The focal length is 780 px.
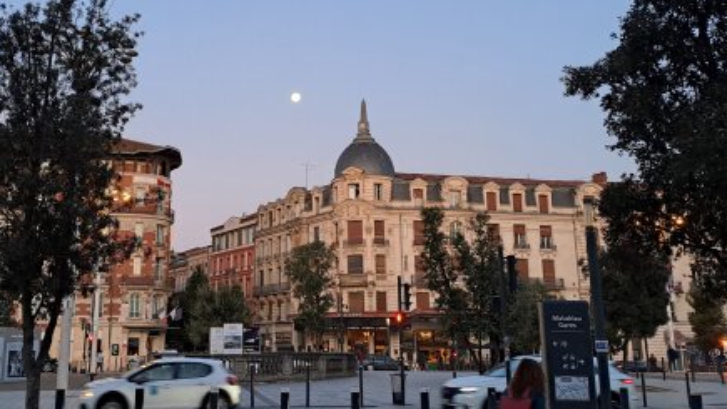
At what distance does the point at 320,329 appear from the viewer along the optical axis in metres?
65.0

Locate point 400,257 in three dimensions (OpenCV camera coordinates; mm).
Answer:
(3304, 4912, 72893)

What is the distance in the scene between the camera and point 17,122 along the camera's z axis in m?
13.1

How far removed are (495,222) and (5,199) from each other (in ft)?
215

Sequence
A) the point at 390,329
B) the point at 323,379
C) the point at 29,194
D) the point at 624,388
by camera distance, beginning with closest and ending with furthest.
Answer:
the point at 29,194
the point at 624,388
the point at 323,379
the point at 390,329

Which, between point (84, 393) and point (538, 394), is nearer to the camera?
point (538, 394)

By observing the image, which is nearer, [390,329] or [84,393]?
[84,393]

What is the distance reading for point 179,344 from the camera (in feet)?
257

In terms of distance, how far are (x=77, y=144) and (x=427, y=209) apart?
128ft

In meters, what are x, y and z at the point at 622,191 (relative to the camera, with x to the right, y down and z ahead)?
(3.01, -0.17, 9.44)

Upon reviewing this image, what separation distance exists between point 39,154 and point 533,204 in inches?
2711

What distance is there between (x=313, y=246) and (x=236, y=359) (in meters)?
30.4

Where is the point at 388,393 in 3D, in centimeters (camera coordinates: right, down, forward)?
(99, 784, 3304)

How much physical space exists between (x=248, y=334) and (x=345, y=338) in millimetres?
34027

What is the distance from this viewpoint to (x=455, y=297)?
161 ft

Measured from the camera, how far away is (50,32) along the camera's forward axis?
1352 centimetres

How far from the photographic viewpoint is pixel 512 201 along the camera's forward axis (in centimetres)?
7781

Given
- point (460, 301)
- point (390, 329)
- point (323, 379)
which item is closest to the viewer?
point (323, 379)

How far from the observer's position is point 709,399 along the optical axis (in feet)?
99.7

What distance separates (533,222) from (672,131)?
70.2m

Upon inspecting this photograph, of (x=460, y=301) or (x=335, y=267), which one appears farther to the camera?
(x=335, y=267)

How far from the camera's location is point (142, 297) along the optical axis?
6373cm

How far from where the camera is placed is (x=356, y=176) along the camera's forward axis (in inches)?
2913
